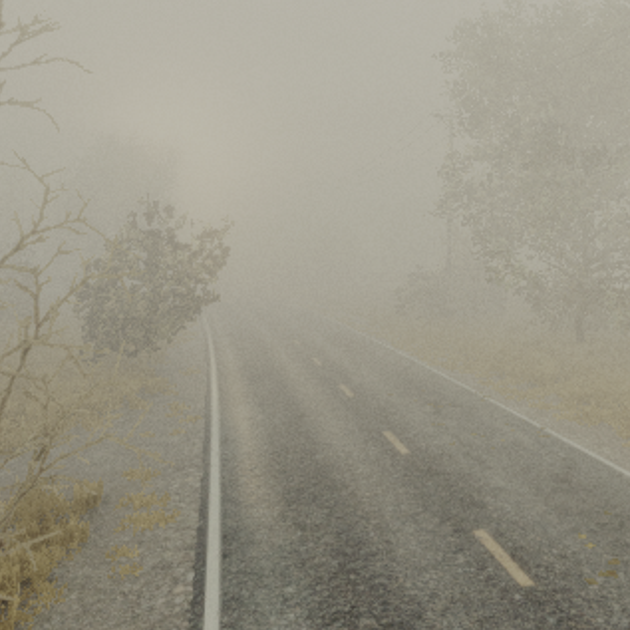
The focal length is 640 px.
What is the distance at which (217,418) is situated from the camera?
16461 millimetres

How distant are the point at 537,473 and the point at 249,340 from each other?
19001 mm

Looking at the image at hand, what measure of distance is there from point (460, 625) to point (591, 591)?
1724 millimetres

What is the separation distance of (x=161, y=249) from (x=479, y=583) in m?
17.8

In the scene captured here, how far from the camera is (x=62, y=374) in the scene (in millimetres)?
21825

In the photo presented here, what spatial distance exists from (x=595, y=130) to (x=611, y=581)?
75.5ft

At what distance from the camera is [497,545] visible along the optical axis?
29.6ft

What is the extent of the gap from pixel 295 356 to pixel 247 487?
510 inches

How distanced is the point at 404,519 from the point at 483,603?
2337 mm

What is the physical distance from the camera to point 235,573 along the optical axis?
28.9 feet

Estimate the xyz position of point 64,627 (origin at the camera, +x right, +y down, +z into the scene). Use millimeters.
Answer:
(-2841, 3455, 8140)

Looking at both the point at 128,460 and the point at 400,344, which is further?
the point at 400,344

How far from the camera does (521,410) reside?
55.4 feet

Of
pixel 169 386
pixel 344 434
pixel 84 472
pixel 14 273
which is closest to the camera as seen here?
pixel 84 472

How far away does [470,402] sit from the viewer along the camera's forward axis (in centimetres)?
1715

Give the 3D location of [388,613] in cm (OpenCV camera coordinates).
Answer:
(82, 317, 764)

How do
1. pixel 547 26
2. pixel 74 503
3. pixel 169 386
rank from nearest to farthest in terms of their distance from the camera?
pixel 74 503, pixel 169 386, pixel 547 26

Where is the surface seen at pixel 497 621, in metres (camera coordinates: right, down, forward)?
(1.95, 3.16, 7.36)

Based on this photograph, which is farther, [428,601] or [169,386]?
[169,386]

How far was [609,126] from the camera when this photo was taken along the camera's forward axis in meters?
25.3

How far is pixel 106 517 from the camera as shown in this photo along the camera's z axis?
1115 centimetres

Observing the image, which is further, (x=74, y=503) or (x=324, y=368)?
(x=324, y=368)
